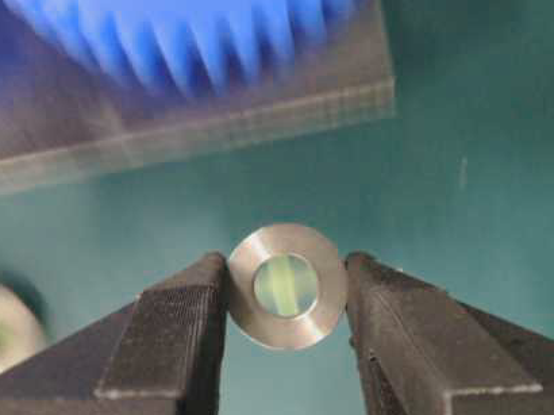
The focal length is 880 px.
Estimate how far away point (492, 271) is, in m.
0.218
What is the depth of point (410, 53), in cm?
21.1
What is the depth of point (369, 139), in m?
0.213
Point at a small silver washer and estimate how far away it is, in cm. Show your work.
Pixel: (276, 333)
Edges: (287, 225), (287, 349)
Apparent size = 349 − 225 = 124 px
Real size ≈ 2.3 cm
Distance = focal length × real size ÷ apparent size = 880 × 2.3 ÷ 124 = 16.3 cm
